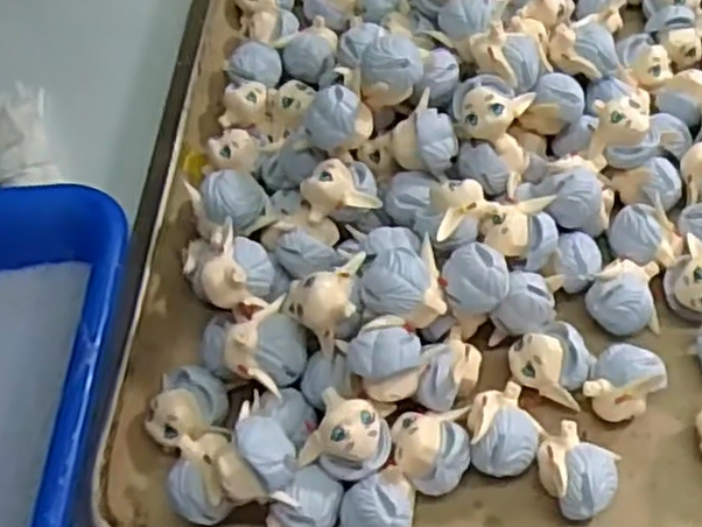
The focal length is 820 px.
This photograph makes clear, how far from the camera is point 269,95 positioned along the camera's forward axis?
1.198 ft

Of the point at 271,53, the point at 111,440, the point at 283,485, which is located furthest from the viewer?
the point at 271,53

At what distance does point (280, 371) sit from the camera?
28.9 centimetres

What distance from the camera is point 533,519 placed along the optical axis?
0.927 feet

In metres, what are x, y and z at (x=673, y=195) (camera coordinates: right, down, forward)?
(0.129, -0.027, 0.313)

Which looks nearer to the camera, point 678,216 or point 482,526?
point 482,526

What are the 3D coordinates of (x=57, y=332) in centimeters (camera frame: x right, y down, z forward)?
(-11.4, 2.6, 34.4)

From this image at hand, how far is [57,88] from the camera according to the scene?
1.362 feet

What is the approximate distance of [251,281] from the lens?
0.296m

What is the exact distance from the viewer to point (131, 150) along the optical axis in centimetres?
40.0

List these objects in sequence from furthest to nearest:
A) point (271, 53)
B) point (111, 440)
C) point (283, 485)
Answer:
point (271, 53) → point (111, 440) → point (283, 485)

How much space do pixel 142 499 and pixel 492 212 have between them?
6.19 inches

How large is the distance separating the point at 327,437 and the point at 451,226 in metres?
0.082

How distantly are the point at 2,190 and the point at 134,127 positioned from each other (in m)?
0.064

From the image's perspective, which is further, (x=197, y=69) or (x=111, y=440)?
(x=197, y=69)

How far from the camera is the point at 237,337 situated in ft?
0.946

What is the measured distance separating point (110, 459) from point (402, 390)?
0.104 metres

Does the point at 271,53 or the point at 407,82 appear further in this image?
the point at 271,53

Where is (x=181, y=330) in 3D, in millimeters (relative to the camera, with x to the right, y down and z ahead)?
(-65, 25, 334)

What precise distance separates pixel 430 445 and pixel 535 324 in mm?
57

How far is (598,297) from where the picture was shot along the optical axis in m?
0.298

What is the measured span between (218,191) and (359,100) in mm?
65

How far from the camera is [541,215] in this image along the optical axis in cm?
29.5
